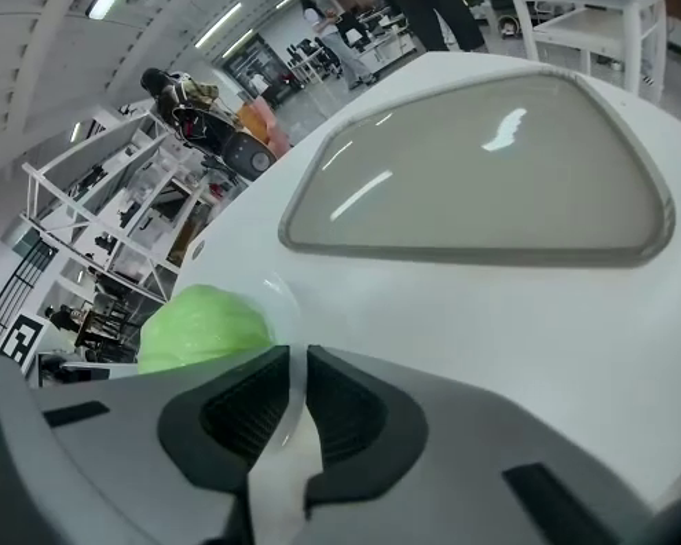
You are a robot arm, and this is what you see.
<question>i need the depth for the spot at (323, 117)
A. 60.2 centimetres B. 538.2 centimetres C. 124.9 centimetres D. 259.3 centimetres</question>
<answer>D</answer>
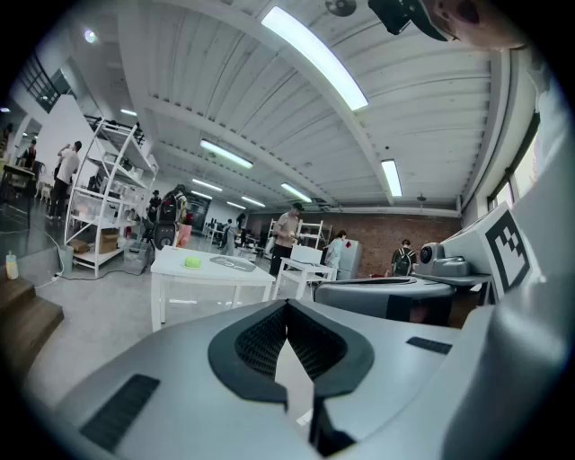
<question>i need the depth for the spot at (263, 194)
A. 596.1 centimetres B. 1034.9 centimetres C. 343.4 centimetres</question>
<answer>A</answer>
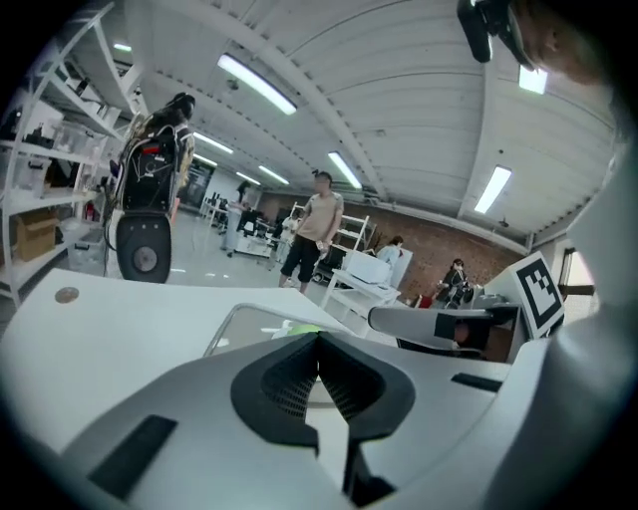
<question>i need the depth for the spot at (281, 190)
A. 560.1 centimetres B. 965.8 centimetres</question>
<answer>A</answer>
